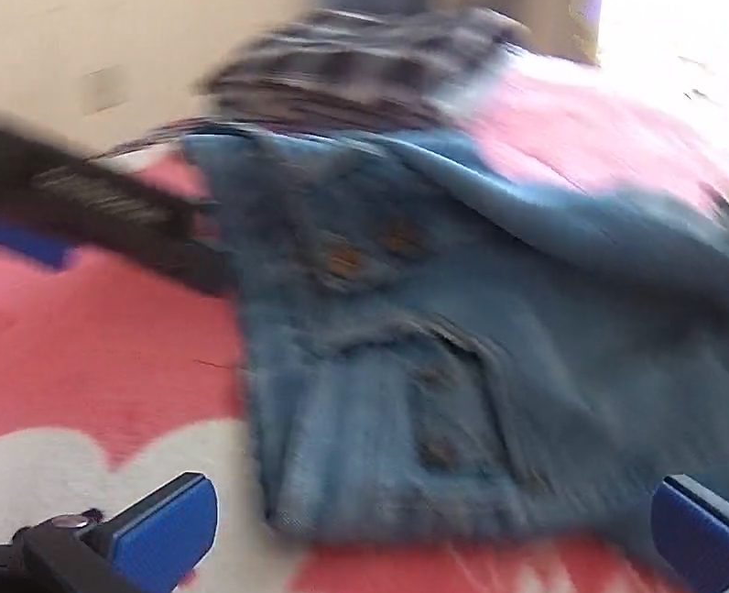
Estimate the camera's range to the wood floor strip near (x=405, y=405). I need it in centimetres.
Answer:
Not in the image
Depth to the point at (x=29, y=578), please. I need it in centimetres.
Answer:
8.2
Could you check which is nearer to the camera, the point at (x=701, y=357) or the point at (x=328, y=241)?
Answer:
point at (x=701, y=357)
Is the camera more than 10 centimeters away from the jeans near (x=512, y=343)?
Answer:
Yes
